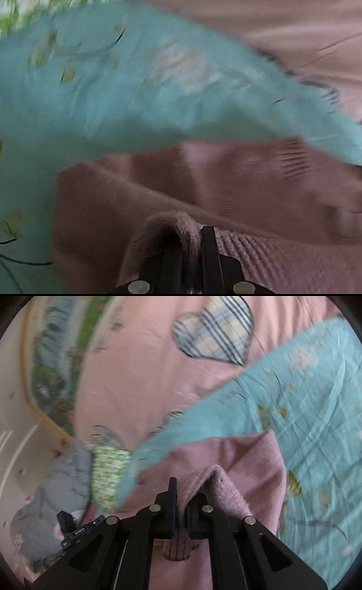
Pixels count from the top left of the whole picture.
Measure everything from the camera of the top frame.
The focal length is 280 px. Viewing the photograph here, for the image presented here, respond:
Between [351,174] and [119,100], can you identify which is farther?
[351,174]

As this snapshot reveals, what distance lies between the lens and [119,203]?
0.152 meters

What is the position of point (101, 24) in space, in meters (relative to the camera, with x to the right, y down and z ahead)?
(-0.082, -0.127, 0.261)

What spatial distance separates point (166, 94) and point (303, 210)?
16.6 centimetres

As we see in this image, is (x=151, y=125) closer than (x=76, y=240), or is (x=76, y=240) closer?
(x=76, y=240)

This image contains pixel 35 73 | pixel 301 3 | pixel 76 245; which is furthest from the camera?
pixel 301 3

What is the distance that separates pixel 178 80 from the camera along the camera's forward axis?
265 mm

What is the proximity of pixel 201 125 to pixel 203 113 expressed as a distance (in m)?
0.015

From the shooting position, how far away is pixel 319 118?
1.141 ft

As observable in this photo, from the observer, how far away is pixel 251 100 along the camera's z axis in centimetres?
29.8

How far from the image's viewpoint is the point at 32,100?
0.192 m

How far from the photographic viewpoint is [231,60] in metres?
0.322

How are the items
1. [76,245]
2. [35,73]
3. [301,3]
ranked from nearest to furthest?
1. [76,245]
2. [35,73]
3. [301,3]

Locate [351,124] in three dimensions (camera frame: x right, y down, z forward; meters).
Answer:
(0.275, -0.040, 0.390)

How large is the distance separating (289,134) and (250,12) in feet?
0.538

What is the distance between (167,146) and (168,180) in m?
0.034

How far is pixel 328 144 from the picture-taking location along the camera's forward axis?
1.073 feet

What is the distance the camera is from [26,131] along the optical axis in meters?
0.180

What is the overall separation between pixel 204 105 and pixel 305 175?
0.122m

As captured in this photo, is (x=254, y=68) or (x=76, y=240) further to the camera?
(x=254, y=68)

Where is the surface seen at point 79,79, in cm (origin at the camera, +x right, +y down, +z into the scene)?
(-8.4, -5.7, 21.8)

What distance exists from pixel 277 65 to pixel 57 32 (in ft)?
0.942

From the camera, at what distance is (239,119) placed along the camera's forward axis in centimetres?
27.3
